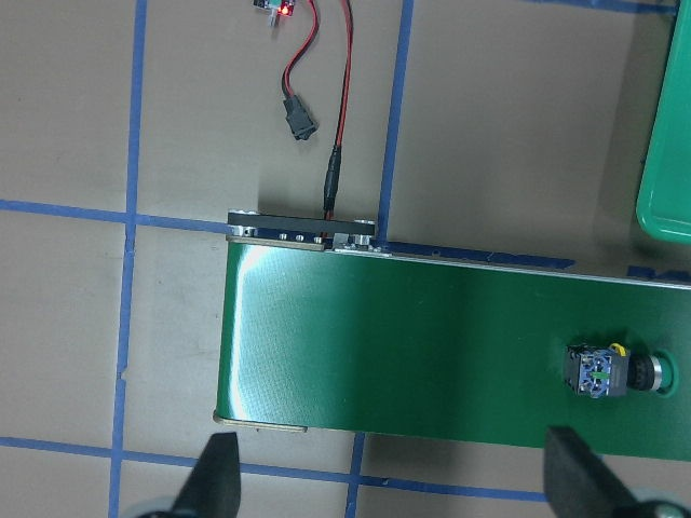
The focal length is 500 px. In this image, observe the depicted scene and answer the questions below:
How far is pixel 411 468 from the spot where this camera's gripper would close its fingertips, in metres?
0.378

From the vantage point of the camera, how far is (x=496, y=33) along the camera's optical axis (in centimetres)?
45.4

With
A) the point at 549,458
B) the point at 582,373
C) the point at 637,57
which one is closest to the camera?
the point at 549,458

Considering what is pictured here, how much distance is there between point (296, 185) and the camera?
1.545ft

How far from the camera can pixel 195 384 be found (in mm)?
495

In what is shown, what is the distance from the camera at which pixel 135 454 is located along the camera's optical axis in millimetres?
504

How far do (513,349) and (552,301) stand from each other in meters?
0.050

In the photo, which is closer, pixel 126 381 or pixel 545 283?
pixel 545 283

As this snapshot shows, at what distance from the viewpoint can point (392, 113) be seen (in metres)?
0.463

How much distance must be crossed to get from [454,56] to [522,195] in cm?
14.3

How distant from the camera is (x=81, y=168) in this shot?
47.1 centimetres

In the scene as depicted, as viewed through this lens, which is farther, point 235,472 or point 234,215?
point 234,215

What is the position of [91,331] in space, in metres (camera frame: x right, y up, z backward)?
(-0.252, -0.069, -0.490)

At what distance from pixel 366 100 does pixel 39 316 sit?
378 millimetres

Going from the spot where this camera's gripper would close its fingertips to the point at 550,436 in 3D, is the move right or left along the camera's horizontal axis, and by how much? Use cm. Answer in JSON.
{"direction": "right", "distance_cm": 4.4}

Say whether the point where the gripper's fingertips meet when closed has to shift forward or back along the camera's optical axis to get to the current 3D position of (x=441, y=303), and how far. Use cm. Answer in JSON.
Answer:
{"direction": "forward", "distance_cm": 24.9}

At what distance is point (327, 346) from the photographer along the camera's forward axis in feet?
1.357

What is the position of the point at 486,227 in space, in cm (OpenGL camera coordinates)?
(13.1, 3.2, -47.5)

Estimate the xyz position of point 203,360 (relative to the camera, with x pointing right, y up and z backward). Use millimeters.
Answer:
(-142, -98, -492)

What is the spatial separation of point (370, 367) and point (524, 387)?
0.128 m

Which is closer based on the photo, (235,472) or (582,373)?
(235,472)

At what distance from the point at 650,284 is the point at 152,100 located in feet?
1.517

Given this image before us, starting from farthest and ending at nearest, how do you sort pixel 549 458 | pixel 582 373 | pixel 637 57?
pixel 637 57
pixel 582 373
pixel 549 458

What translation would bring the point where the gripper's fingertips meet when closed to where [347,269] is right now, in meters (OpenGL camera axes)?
(-0.014, 0.051, -0.247)

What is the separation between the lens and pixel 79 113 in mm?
465

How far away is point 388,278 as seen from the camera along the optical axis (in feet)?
1.339

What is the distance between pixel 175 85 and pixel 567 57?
1.181 ft
